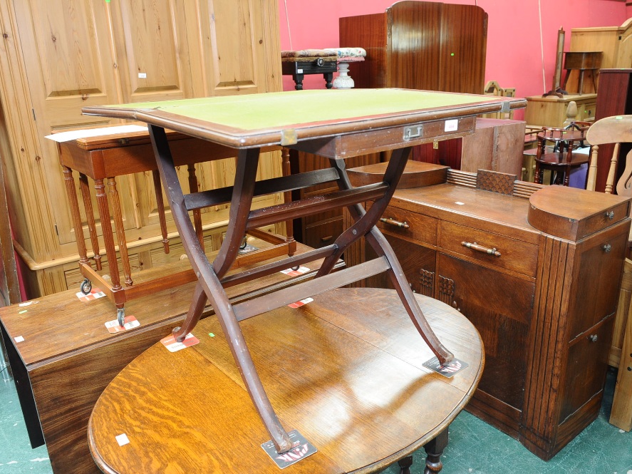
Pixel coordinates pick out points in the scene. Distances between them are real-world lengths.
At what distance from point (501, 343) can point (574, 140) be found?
302 cm

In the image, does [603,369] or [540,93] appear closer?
[603,369]

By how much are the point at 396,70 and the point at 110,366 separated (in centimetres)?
267

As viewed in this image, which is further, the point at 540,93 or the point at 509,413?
the point at 540,93

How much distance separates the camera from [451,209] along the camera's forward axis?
6.94 ft

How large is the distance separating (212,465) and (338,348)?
549 mm

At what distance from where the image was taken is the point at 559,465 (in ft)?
6.40

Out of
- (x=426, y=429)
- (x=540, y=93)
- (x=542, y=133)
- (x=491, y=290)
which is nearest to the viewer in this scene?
(x=426, y=429)

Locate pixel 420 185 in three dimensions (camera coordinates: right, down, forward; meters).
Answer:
(0.51, -0.25, 2.49)

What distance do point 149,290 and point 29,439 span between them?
868mm

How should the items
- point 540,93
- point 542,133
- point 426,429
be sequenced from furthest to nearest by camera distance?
point 540,93 > point 542,133 > point 426,429

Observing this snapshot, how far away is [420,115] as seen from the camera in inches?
41.8

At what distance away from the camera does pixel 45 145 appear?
94.4 inches

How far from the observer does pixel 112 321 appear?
180 cm

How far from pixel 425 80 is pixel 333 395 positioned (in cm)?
299

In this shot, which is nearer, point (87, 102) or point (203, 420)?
point (203, 420)

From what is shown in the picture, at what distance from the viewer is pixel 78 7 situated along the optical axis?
2.36m

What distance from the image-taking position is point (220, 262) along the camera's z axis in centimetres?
132

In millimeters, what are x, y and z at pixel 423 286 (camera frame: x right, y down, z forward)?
(486, 222, 2330)

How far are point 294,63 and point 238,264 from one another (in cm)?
167

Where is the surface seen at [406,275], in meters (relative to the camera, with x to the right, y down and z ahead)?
(0.43, 0.18, 2.42)

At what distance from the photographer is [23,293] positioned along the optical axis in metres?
2.80

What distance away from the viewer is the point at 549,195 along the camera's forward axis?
2.01 metres
